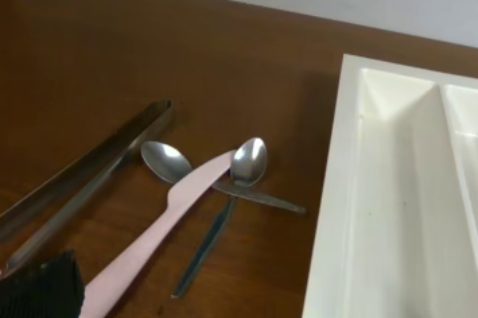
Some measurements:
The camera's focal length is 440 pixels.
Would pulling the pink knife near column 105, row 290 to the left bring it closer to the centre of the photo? no
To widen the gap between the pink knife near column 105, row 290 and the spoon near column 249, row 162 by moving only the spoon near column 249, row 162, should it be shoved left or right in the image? right
